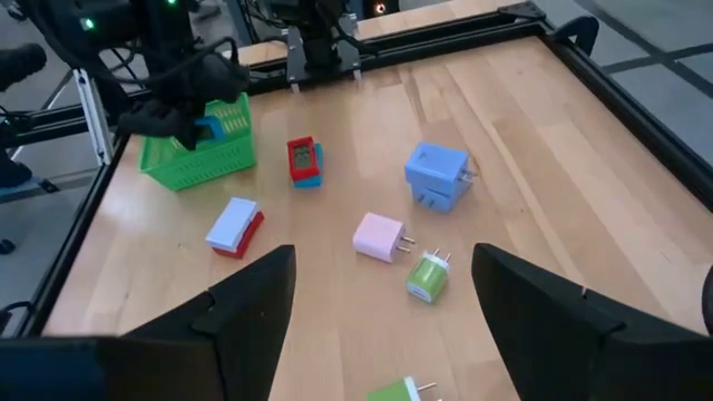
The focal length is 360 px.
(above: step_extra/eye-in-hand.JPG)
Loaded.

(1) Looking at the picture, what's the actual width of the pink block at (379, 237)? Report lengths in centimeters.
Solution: 4.5 centimeters
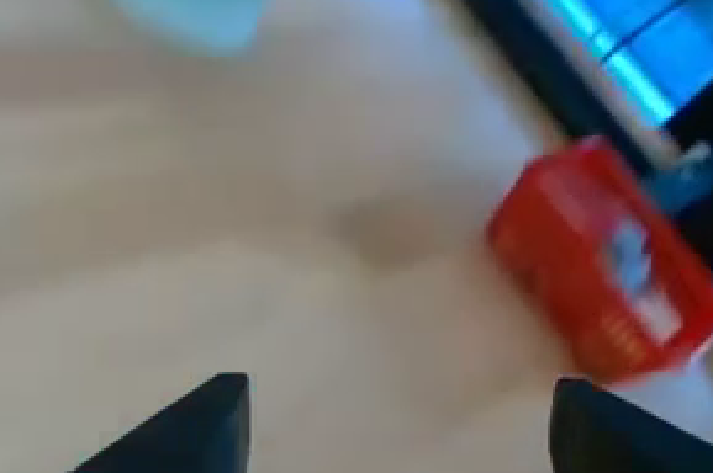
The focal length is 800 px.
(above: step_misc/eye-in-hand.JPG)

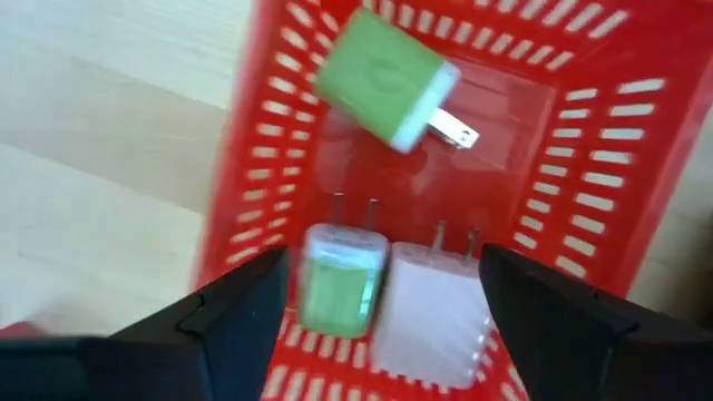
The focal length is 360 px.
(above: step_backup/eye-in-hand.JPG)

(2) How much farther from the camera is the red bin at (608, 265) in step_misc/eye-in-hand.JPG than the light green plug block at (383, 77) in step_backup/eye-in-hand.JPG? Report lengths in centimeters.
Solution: 36.5 centimeters
